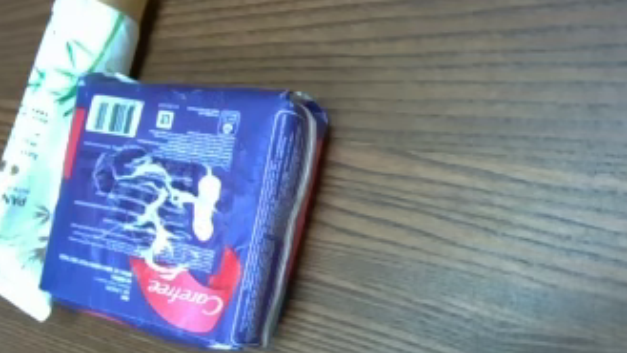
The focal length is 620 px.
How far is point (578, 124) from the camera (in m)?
0.280
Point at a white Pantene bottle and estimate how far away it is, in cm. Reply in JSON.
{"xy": [88, 42], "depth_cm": 34.0}
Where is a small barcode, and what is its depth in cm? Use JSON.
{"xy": [113, 117], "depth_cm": 30.9}
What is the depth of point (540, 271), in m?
0.281
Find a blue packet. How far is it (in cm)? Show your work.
Position in the image: (189, 157)
Edge pixels: (158, 334), (206, 88)
Apparent size = sqrt((206 - 158)^2 + (334 - 88)^2) = 251 px
Real size: about 11.8 cm
Distance = focal length * real size / apparent size = 620 * 11.8 / 251 = 29.1 cm
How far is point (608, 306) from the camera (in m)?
0.269
